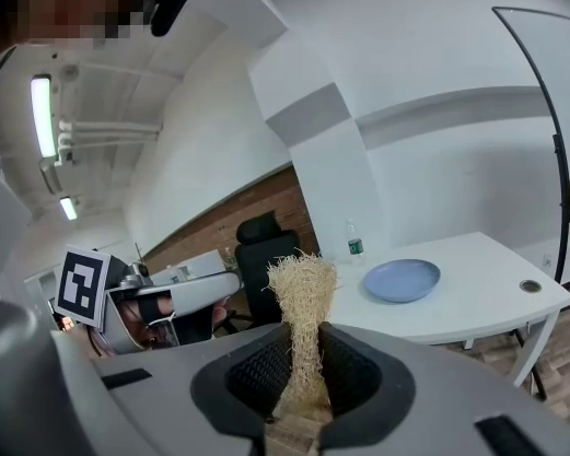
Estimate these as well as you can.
Operator: Which of the point at (262, 139) and the point at (236, 202) is at the greater distance from the camera?
Robot: the point at (236, 202)
Operator: How far is the point at (182, 195) from me, looking through this camera? A rough figure will do.
Robot: about 1.86 metres
Operator: How much distance separates the camera from the point at (360, 180)? A rough figure will do.
Robot: about 0.79 metres
